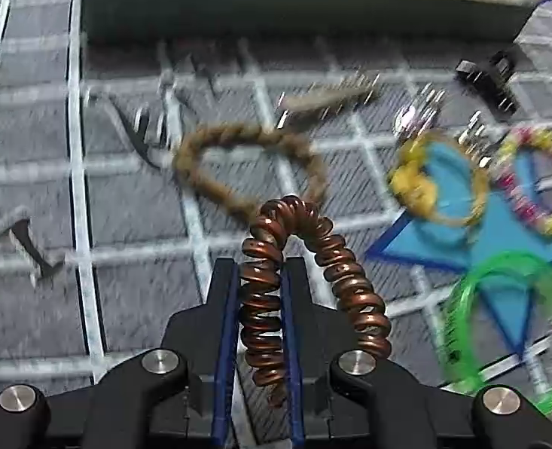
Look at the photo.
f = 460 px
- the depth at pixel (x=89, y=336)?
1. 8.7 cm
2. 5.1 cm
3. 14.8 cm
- 3. 14.8 cm
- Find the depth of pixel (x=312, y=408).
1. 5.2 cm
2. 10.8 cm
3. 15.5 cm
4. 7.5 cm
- 4. 7.5 cm
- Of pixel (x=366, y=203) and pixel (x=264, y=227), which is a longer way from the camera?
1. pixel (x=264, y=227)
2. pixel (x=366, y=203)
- 2. pixel (x=366, y=203)
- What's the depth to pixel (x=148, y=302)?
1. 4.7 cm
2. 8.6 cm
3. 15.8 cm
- 3. 15.8 cm
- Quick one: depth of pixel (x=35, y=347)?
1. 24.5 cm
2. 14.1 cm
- 2. 14.1 cm
